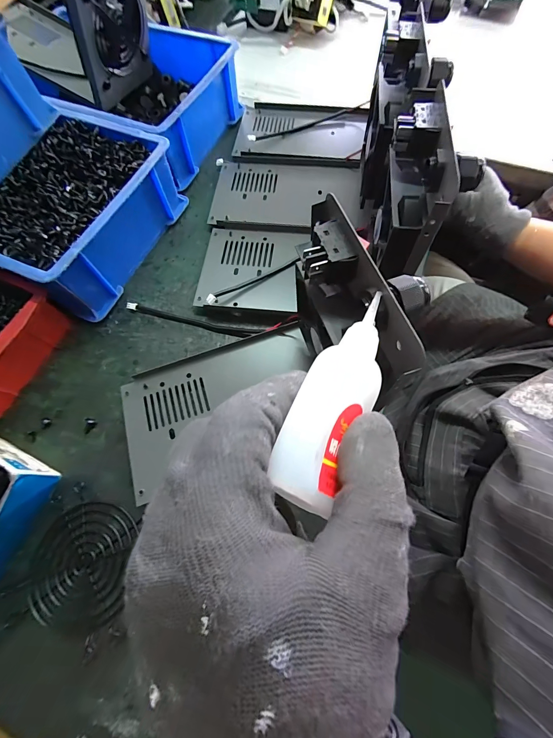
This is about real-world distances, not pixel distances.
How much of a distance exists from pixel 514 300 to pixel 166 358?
21.46 inches

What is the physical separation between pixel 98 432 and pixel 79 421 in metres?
0.023

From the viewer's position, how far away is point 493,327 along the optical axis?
1.504 feet

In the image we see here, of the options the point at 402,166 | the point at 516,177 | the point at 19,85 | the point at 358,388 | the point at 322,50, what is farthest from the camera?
the point at 322,50

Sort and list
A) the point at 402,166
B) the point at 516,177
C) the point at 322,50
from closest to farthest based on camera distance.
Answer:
the point at 402,166, the point at 516,177, the point at 322,50

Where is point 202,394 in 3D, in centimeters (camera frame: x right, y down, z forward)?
(-6.9, 2.2, 30.5)

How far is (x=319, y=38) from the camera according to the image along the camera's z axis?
1.804 feet

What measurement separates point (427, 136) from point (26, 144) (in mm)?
392

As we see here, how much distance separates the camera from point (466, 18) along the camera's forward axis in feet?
1.825

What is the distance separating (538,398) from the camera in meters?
0.227

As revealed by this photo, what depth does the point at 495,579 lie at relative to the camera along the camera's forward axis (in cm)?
19.0

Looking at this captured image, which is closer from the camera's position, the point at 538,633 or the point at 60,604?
the point at 538,633

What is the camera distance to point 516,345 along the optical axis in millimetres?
425

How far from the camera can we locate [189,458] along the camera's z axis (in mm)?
112

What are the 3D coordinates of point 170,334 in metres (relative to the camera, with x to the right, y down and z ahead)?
(-0.113, -0.039, 0.342)

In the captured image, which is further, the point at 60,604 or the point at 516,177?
the point at 516,177

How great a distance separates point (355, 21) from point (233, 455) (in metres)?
0.864

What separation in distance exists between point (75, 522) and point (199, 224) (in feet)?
1.110

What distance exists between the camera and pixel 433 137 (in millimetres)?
206

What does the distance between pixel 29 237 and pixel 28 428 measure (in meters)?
0.181

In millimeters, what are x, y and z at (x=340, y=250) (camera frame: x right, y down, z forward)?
(35, -66, 170)

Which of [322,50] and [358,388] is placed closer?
[358,388]

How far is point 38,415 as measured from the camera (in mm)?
320
